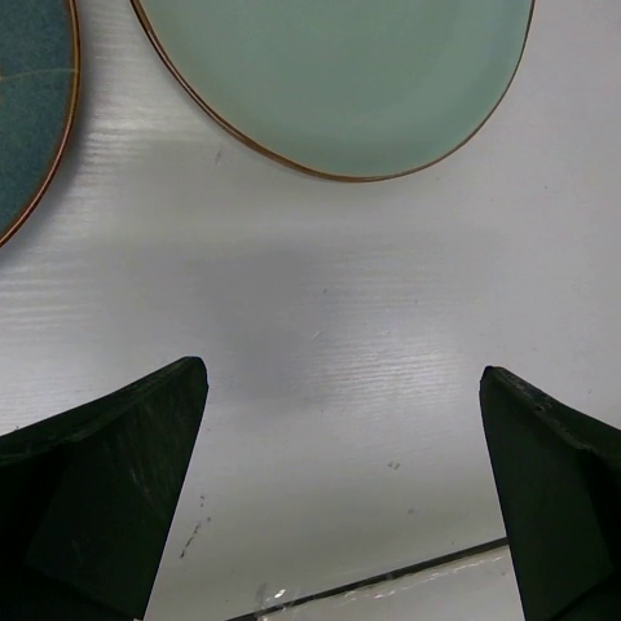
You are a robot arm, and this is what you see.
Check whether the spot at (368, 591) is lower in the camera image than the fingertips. Yes.
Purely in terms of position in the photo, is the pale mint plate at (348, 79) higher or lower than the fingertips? In the photo, the pale mint plate at (348, 79) appears higher than the fingertips.
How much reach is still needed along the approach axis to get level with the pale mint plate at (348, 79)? 16.1 cm along the approach axis.
